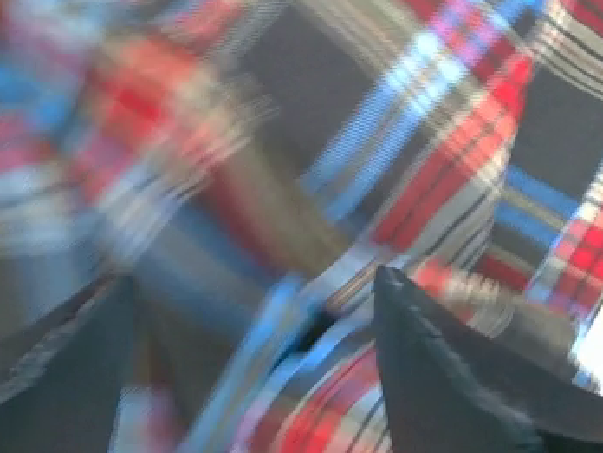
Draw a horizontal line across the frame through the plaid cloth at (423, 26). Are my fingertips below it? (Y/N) Y
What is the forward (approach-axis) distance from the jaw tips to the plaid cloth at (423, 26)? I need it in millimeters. 115
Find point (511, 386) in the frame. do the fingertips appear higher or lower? higher
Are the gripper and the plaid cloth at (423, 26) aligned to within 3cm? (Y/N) N
